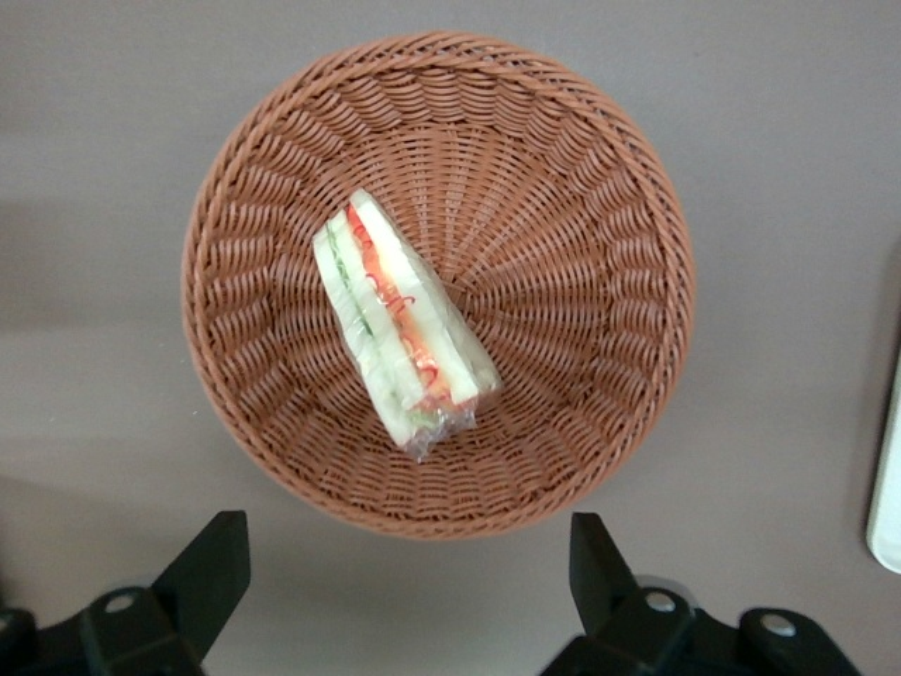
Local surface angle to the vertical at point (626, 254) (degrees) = 25
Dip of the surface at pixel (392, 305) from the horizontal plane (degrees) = 43
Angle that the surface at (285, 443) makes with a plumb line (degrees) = 30
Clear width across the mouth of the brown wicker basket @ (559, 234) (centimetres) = 27.3
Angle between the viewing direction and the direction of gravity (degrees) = 14
